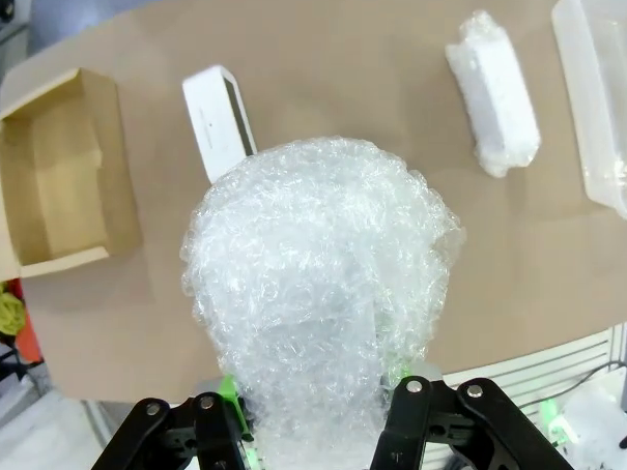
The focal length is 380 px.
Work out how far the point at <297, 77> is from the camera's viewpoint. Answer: 44.6 cm
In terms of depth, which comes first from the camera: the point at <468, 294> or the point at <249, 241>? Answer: The point at <249, 241>
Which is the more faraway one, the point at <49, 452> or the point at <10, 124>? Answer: The point at <49, 452>
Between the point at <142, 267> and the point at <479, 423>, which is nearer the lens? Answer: The point at <479, 423>
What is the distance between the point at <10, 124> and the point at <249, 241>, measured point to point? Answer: 56.1 cm
